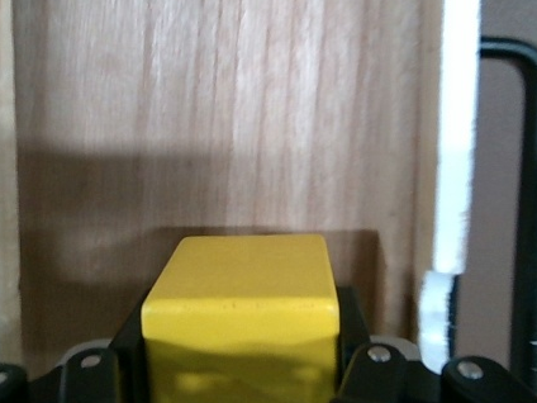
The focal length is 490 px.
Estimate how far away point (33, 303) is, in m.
0.22
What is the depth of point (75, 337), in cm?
21.6
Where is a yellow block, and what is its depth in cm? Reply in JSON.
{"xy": [241, 321], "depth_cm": 12.3}
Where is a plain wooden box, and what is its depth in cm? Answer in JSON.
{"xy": [234, 53], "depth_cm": 19.9}
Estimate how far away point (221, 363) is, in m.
0.12
